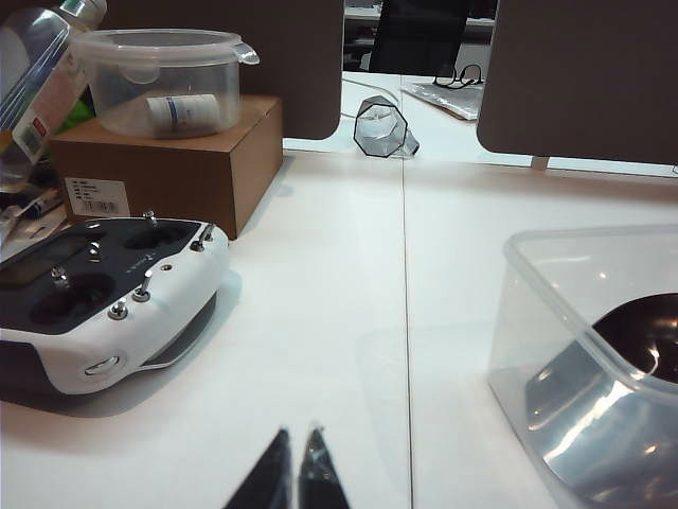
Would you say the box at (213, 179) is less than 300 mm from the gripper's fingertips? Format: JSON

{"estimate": false}

